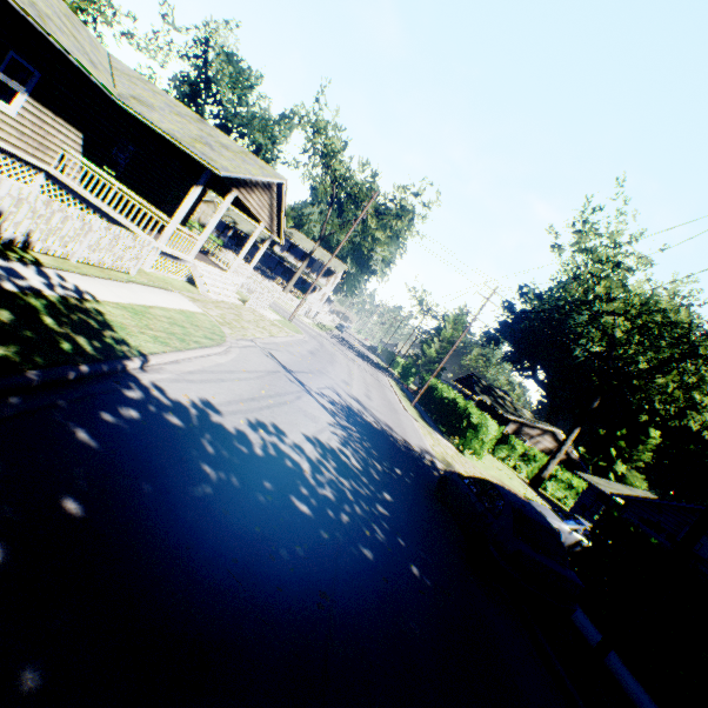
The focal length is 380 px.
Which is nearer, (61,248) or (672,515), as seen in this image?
(61,248)

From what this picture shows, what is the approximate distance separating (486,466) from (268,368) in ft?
68.4

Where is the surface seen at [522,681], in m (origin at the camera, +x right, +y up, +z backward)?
(2.45, -4.77, -5.62)

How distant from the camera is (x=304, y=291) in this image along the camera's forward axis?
195 ft

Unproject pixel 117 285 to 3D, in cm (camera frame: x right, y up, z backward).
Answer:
(-618, 180, -967)

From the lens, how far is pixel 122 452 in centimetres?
446

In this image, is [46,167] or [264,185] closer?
[46,167]

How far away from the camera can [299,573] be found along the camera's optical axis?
14.9ft

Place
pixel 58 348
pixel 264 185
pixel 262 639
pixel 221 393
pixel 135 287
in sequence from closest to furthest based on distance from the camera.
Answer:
1. pixel 262 639
2. pixel 58 348
3. pixel 221 393
4. pixel 135 287
5. pixel 264 185

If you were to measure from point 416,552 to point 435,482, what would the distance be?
606cm

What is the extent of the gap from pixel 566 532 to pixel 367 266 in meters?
68.6

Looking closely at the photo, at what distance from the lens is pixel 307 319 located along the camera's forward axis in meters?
45.7

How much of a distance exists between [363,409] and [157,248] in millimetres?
10377

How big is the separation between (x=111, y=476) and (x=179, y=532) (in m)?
0.95

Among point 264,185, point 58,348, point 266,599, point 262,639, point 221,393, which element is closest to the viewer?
point 262,639

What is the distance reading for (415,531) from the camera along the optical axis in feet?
26.5

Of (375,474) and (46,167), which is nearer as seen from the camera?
(375,474)

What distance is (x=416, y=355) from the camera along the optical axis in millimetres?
76051

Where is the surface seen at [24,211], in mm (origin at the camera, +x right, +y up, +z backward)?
(-6645, 2880, -7411)

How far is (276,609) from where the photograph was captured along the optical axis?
152 inches

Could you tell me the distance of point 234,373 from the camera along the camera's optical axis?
976 centimetres

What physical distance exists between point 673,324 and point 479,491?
35928mm

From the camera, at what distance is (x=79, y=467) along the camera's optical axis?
3.84 m
